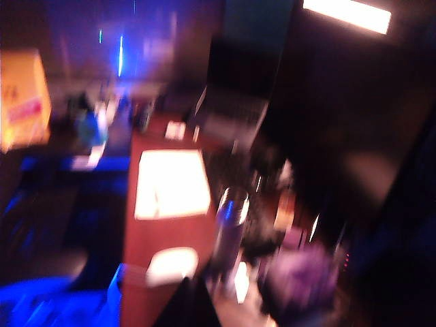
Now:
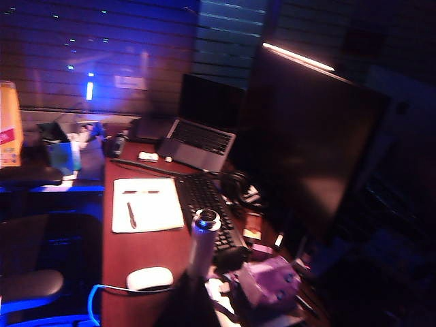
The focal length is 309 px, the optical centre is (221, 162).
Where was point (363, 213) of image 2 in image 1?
[413, 195]
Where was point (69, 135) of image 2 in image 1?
[96, 105]
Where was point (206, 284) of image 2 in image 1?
[232, 271]
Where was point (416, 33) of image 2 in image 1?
out of view
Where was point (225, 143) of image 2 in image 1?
[257, 113]
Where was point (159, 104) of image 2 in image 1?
[188, 71]
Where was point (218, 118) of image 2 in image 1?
[250, 86]
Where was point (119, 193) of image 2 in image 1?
[145, 168]
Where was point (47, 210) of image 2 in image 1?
[77, 181]
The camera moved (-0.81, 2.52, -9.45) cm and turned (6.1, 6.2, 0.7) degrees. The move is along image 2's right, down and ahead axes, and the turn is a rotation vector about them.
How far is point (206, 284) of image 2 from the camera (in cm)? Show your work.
Same point in image 1: (232, 271)
Lens distortion: small
Corrected for the turn = (232, 271) rotated by (-6.1, -6.2, -0.7) degrees = (200, 310)
Parallax in y = 310 − 284 = 26 px
Pixels from centre = 310 − 162 = 148 px
Depth = (focal length × move down − pixels from centre × move ahead) ÷ parallax = (309 × 2.52 − 148 × (-9.45)) ÷ 26 = (778.68 − (-1398.6)) ÷ 26 = 2177.28 ÷ 26 = 83.7 cm
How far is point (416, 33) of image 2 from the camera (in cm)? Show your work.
Same point in image 1: out of view, so can't triangulate
Depth ≈ 183.8 cm
